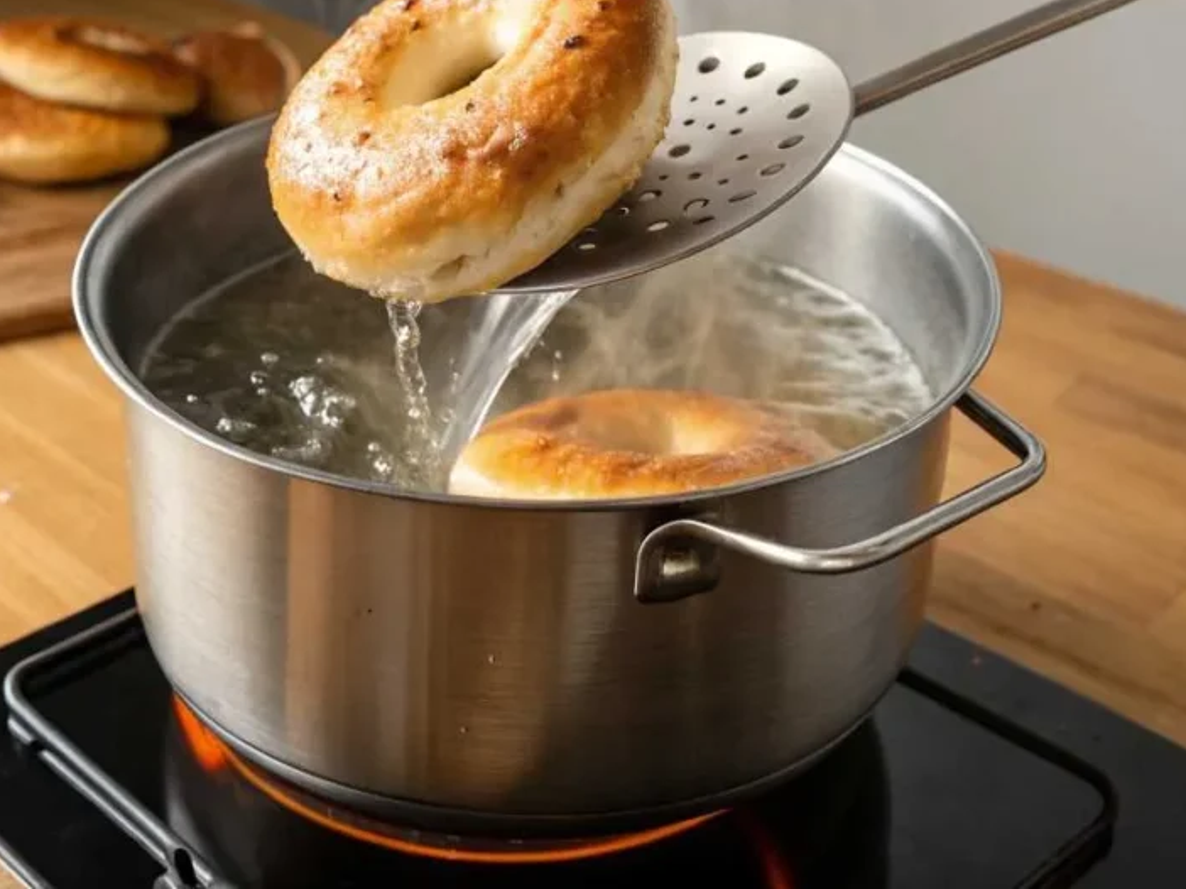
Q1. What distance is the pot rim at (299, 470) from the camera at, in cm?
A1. 61.7 centimetres

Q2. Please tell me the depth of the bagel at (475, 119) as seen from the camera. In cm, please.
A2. 66.6 centimetres

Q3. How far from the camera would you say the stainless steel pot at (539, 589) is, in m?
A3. 0.623 metres

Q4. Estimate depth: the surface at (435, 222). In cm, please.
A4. 66.1 centimetres

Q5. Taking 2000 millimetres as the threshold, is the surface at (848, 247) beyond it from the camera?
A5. no

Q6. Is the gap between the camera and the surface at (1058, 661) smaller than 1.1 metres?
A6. yes

